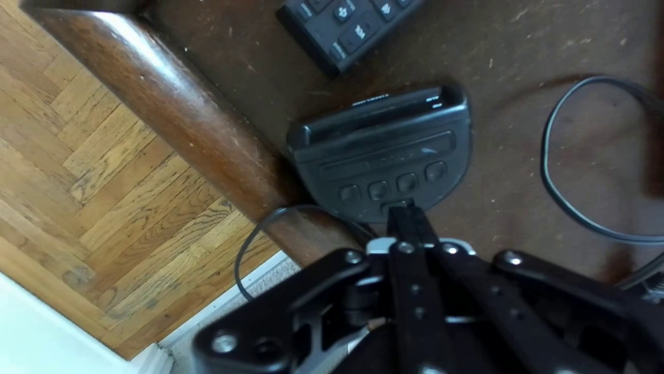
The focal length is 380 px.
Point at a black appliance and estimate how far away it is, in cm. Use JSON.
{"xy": [384, 150], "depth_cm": 19.2}
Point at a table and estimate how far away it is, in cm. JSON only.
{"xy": [202, 140], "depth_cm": 20.3}
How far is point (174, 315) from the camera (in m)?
1.183
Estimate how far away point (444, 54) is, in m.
0.209
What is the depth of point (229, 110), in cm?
21.6
